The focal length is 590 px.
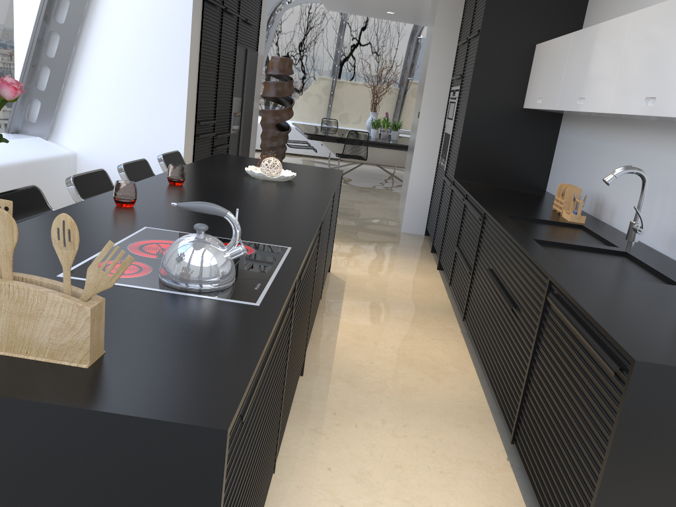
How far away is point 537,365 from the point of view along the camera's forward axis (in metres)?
2.35

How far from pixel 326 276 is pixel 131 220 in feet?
7.36

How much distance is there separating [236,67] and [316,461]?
5.07 meters

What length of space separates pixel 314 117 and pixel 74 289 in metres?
12.4

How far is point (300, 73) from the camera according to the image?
1269cm

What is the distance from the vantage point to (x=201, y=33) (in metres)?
5.15

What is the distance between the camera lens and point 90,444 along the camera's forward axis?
3.38 ft

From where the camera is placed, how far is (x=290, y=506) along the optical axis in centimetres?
209

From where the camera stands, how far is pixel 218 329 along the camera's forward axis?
1.40 metres

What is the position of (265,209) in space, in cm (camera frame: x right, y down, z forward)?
(-35, -21, 281)

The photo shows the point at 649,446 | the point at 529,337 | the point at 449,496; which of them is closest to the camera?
the point at 649,446

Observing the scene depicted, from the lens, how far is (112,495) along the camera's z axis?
3.46 ft

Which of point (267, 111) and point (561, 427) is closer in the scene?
point (561, 427)

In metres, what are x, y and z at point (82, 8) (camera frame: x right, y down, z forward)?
(-2.12, -2.03, 4.85)

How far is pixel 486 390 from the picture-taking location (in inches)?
125

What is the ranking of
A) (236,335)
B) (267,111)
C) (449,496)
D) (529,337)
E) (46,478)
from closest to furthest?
1. (46,478)
2. (236,335)
3. (449,496)
4. (529,337)
5. (267,111)

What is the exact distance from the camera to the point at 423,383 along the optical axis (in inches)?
124

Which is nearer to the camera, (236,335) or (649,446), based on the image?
(236,335)

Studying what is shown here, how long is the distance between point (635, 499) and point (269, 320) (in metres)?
1.16

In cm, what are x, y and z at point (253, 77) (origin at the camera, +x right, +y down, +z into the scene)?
(-104, -218, 726)

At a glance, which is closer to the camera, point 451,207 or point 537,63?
point 537,63

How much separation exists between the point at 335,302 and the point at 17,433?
3206 mm

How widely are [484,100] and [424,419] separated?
3.14 m
